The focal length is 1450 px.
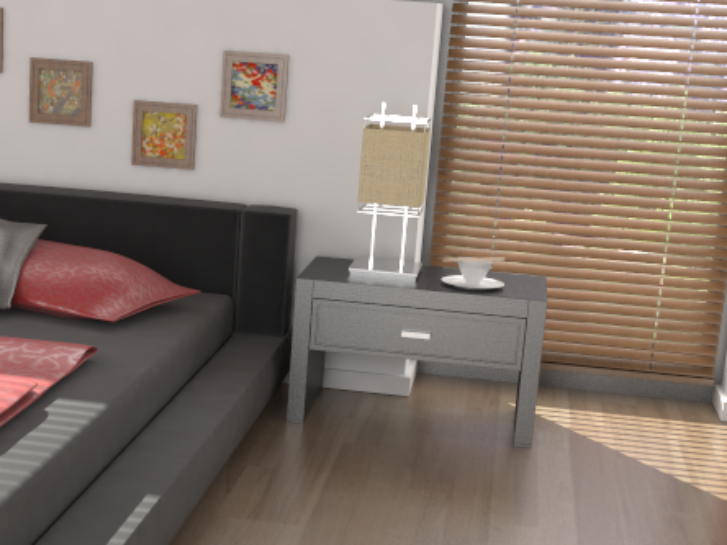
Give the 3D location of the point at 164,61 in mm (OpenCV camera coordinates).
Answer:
(-614, -649, 4490)

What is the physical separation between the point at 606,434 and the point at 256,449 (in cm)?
109

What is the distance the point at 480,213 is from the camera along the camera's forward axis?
474cm

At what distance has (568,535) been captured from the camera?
342 cm

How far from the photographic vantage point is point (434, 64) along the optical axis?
4.54 metres

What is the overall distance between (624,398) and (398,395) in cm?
76

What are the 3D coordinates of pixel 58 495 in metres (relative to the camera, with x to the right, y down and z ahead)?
(-0.58, 0.43, 2.73)

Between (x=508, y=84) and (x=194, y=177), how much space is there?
103 cm

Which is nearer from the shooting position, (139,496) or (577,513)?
(139,496)

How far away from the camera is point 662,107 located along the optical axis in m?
4.69

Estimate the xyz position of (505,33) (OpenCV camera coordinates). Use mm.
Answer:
(438, -744, 4643)

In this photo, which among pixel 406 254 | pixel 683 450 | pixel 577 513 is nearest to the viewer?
pixel 577 513

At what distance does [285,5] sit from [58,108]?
2.59ft

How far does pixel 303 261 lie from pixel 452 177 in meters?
0.57

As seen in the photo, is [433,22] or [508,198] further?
[508,198]

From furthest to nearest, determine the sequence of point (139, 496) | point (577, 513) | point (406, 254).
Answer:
1. point (406, 254)
2. point (577, 513)
3. point (139, 496)

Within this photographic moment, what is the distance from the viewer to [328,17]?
441 cm

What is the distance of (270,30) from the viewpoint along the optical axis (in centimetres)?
444

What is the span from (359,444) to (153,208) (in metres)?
0.99

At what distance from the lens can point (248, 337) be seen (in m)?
4.36

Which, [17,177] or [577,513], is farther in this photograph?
[17,177]

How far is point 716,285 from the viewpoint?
15.4ft

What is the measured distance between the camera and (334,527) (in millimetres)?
3342
